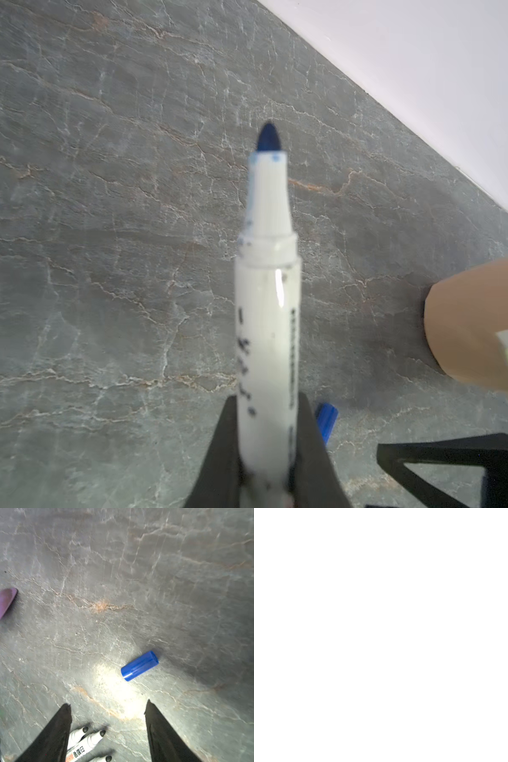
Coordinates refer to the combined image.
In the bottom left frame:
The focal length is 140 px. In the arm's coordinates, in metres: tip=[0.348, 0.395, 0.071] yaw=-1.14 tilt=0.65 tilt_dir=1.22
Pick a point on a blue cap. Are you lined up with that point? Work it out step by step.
Blue cap: at (140, 666)
Going straight down, the gripper lands at: (133, 681)
Gap right in the image: about 0.010 m
Gap up in the image: about 0.020 m
Image right, in the arm's axes = (cos(yaw), sin(yaw)) = (cos(-1.14), sin(-1.14)) = (0.418, -0.909)
Image up, in the arm's axes = (-sin(yaw), cos(yaw)) = (0.909, 0.418)
Move = gap right * image right + gap up * image up = 0.010 * (0.418, -0.909) + 0.020 * (0.909, 0.418) = (0.022, -0.001) m
Target = tip + move = (0.348, 0.395) + (0.022, -0.001) = (0.370, 0.394) m
Length of the move = sqrt(0.022^2 + (-0.001)^2) = 0.022 m
Lined up (within 0.02 m)? 0.022 >= 0.02, so no
